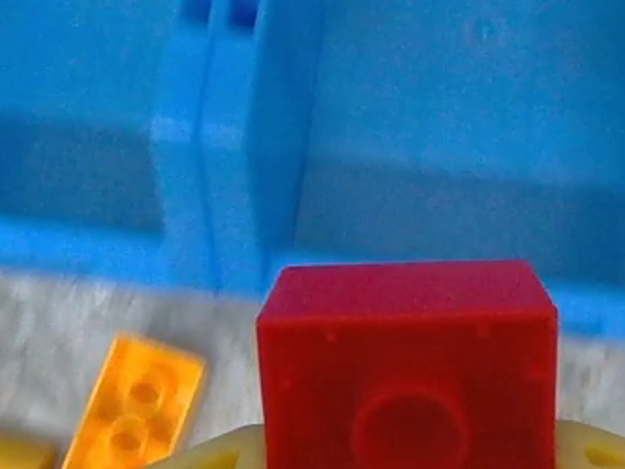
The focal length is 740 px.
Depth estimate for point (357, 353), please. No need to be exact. 7 centimetres.
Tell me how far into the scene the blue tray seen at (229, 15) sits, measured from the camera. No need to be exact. 17 centimetres.
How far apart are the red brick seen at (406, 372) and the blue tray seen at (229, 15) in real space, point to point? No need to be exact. 12 centimetres.
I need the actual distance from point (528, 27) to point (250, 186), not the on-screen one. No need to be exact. 15 centimetres.
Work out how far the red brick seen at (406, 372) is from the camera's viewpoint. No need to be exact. 7 centimetres.
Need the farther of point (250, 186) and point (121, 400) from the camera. Point (121, 400).
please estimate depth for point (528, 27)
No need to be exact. 28 centimetres.
